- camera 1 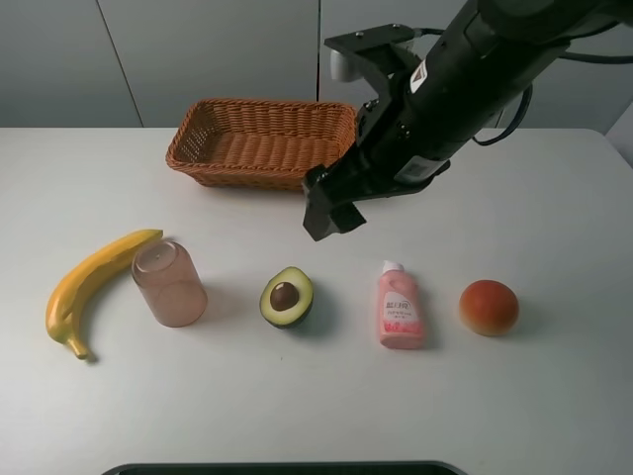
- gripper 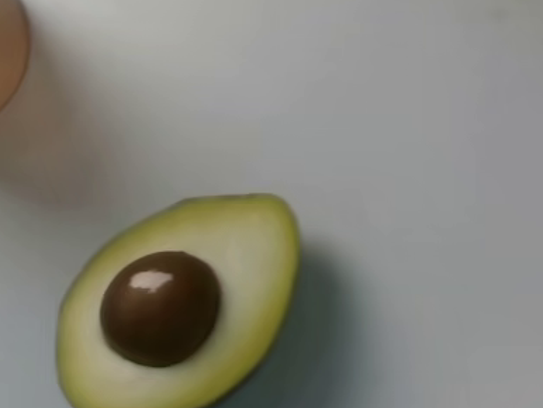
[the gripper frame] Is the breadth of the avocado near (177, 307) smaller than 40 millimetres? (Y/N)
N
